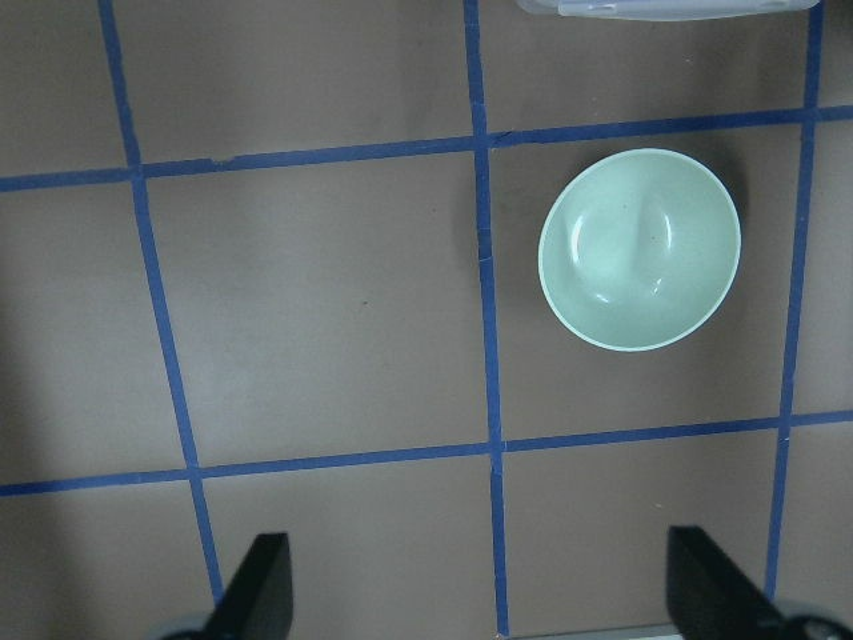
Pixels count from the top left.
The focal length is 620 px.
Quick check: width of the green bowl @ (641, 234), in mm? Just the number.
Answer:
135
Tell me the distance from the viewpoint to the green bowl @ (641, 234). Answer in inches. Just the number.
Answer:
18.0
